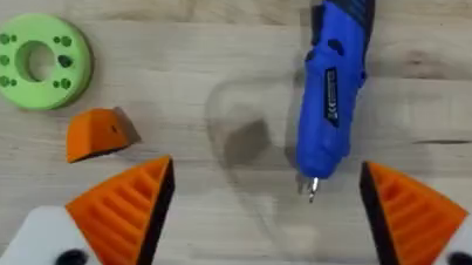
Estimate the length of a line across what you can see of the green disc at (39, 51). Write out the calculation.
Physical size ≈ 8.6 cm
Endpoints: (39, 14), (39, 109)
Size in pixels = 109 − 14 = 95 px
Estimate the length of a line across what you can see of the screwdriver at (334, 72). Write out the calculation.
Physical size ≈ 5.3 cm
Endpoints: (306, 69), (365, 77)
Size in pixels = √((365 − 306)² + (77 − 69)²) = 60 px
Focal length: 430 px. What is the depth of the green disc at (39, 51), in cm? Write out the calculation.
Distance = focal length × physical size ÷ size in pixels = 430 × 8.6 ÷ 95 = 38.9 cm
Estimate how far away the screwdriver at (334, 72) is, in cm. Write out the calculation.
Distance = focal length × physical size ÷ size in pixels = 430 × 5.3 ÷ 60 = 38.0 cm
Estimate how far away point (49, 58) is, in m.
0.410
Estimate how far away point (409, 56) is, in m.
0.403
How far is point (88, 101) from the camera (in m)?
0.414
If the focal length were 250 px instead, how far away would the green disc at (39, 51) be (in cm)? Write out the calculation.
Distance = focal length × physical size ÷ size in pixels = 250 × 8.6 ÷ 95 = 22.6 cm
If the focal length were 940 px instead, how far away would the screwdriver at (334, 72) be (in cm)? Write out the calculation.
Distance = focal length × physical size ÷ size in pixels = 940 × 5.3 ÷ 60 = 83.0 cm
